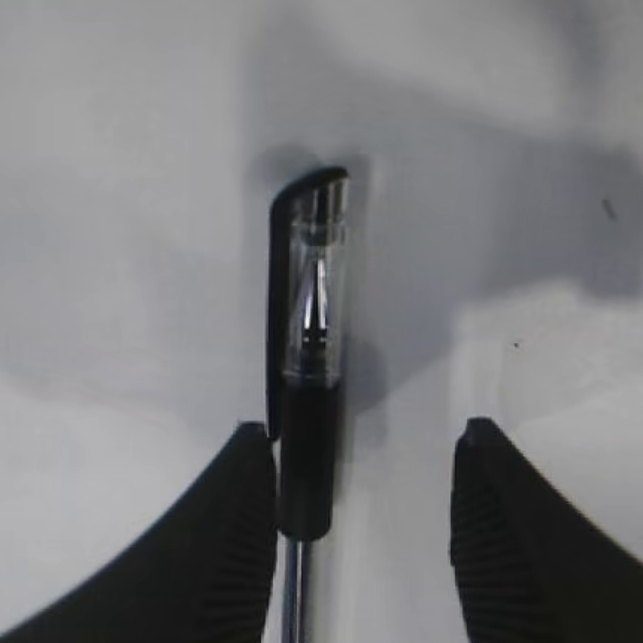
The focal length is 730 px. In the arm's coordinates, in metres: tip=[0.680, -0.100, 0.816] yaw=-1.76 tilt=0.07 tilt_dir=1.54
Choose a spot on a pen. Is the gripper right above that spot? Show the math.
Pen: at (311, 348)
Where the gripper would land: (362, 391)
Gap right in the picture ≈ -0.008 m
Gap up in the picture ≈ 0.012 m
Picture right, in the arm's axes = (cos(yaw), sin(yaw)) = (cos(-1.76), sin(-1.76)) = (-0.188, -0.982)
Picture up, in the arm's axes = (-sin(yaw), cos(yaw)) = (0.982, -0.188)
Move = gap right · picture right + gap up · picture up = -0.008 · (-0.188, -0.982) + 0.012 · (0.982, -0.188) = (0.013, 0.006) m
Target = tip + move = (0.680, -0.100) + (0.013, 0.006) = (0.693, -0.094) m
Length of the move = √(0.013² + 0.006²) = 0.014 m
Lined up (within 0.02 m)? 0.014 < 0.02, so yes
